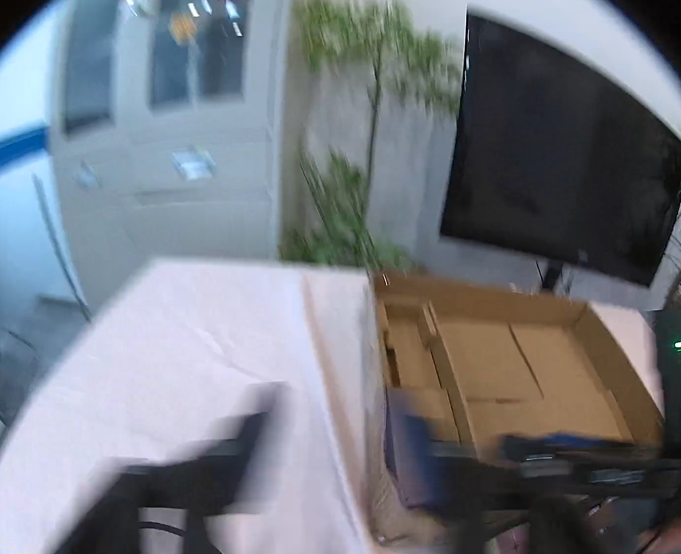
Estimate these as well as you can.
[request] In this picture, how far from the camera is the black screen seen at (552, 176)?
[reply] 705 millimeters
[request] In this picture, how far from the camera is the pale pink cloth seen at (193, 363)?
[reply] 379 millimeters
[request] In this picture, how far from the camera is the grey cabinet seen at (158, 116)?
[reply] 595 millimeters
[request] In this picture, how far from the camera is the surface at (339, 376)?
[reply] 387 millimeters
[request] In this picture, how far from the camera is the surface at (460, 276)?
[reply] 1190 millimeters
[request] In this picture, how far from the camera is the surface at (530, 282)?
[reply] 1143 millimeters
